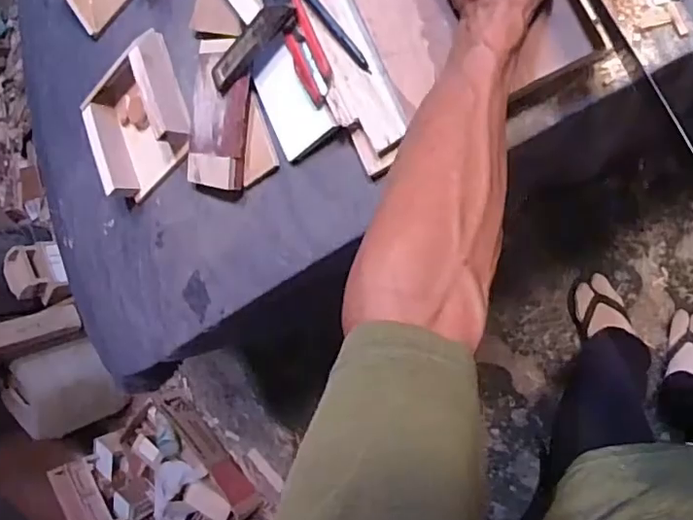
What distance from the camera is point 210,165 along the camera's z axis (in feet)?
1.916

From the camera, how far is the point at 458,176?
1.017ft

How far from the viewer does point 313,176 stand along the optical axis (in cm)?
55.3

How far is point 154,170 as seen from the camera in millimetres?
661

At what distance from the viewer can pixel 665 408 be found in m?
1.104

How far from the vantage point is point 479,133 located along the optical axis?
1.073ft

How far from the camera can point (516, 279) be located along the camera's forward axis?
129.1 cm

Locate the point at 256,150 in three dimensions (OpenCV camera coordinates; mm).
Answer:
(-93, -102, 580)

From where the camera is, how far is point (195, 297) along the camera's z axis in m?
0.647

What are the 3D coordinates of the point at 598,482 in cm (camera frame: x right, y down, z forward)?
(23.6, 23.3, 53.8)

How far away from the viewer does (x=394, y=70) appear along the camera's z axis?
0.466m

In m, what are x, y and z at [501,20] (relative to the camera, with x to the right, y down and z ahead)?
(0.097, -0.159, 0.365)
